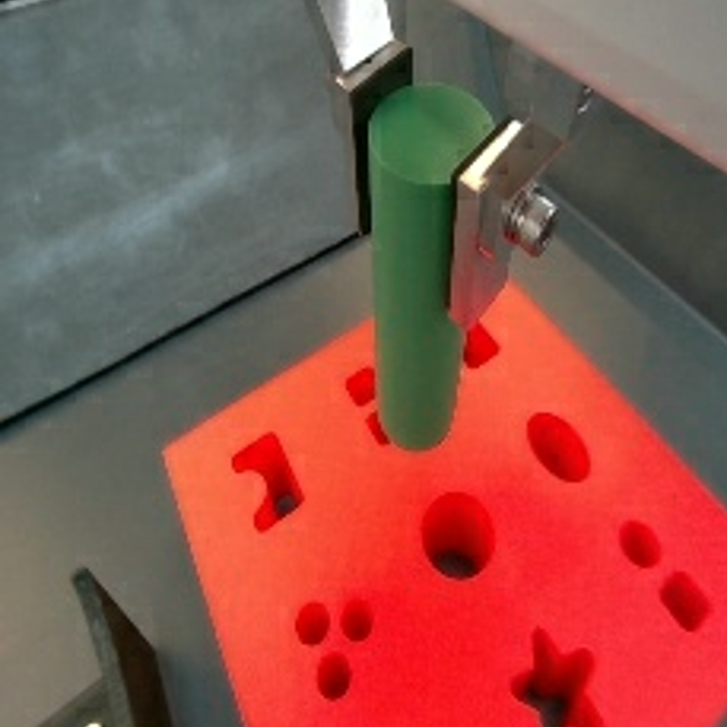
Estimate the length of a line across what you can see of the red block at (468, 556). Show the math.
Actual span ≈ 24.0 cm
Edges: (218, 630), (702, 488)
Span in the image = √((702 - 218)² + (630 - 488)²) = 504 px
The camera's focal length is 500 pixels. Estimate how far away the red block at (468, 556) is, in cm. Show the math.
Distance from the camera = focal length · actual span / span in the image = 500 · 24.0 / 504 = 23.8 cm
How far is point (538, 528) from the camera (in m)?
0.240
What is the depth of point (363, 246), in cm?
43.2
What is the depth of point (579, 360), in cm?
29.5
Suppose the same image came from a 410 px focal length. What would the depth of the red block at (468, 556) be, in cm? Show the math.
Distance from the camera = focal length · actual span / span in the image = 410 · 24.0 / 504 = 19.5 cm
